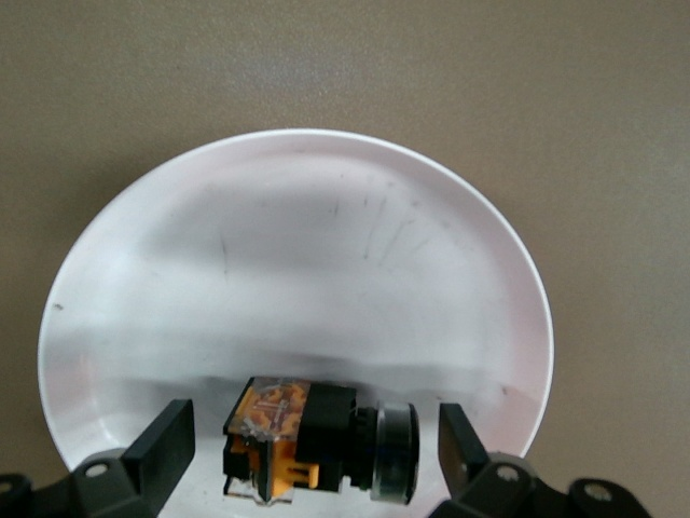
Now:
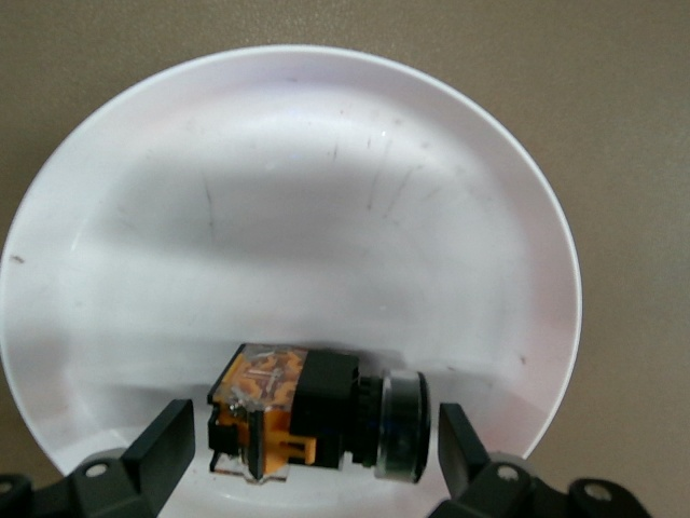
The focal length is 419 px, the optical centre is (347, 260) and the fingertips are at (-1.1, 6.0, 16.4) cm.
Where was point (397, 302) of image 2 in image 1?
[390, 338]
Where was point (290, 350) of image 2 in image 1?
[294, 382]
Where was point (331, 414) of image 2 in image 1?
[332, 443]
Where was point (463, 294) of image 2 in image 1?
[449, 331]
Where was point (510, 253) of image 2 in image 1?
[490, 295]
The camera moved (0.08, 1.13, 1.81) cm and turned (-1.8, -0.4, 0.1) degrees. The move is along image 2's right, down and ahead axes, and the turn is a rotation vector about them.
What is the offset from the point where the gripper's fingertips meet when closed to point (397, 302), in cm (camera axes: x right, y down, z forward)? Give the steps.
Match in image 1: (390, 338)
Lens distortion: small
Without the rotation = (390, 338) rotated by (1.8, 0.4, -0.1) degrees = (393, 324)
Shift in y = 324 - 302 = 22 px
Pixels from centre = 324 - 260 = 64 px
Depth = (focal length * move down - pixels from centre * move ahead) / shift = (419 * 1.13 - 64 * 1.81) / 22 = (473.47 - 115.84) / 22 = 357.63 / 22 = 16.3 cm
Right of the camera = (x - centre x) * depth / focal length = (397 - 347) * 16.3 / 419 = 1.9 cm
Down from the camera = (y - centre y) * depth / focal length = (302 - 260) * 16.3 / 419 = 1.6 cm
Offset = (right, down, depth) - fingertips = (1.9, 1.6, 16.3) - (-1.1, 6.0, 16.4) = (3.0, -4.4, -0.1) cm
Between the fingers? no
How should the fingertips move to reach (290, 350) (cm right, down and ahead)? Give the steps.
Match in image 1: (294, 382)
Lens distortion: small
Without the rotation = (294, 382) rotated by (1.8, 0.4, -0.1) degrees = (298, 368)
Shift in y = 368 - 350 = 18 px
Pixels from centre = 368 - 260 = 108 px
Depth = (focal length * move down - pixels from centre * move ahead) / shift = (419 * 1.13 - 108 * 1.81) / 18 = (473.47 - 195.48) / 18 = 277.99 / 18 = 15.4 cm
Right of the camera = (x - centre x) * depth / focal length = (290 - 347) * 15.4 / 419 = -2.1 cm
Down from the camera = (y - centre y) * depth / focal length = (350 - 260) * 15.4 / 419 = 3.3 cm
Offset = (right, down, depth) - fingertips = (-2.1, 3.3, 15.4) - (-1.1, 6.0, 16.4) = (-1.0, -2.7, -1.0) cm
Between the fingers? no
